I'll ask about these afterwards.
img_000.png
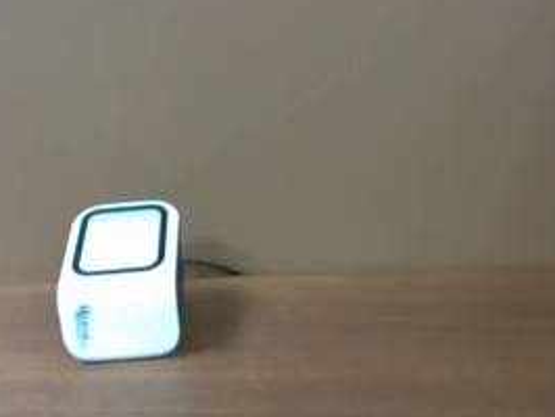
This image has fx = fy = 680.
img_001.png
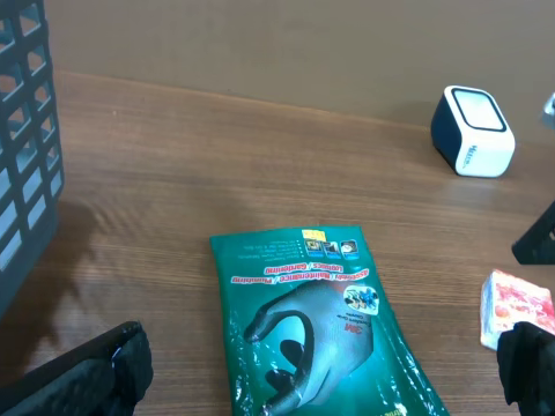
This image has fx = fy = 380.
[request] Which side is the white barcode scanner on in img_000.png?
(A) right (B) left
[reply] (B) left
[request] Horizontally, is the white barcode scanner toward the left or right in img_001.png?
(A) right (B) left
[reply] (A) right
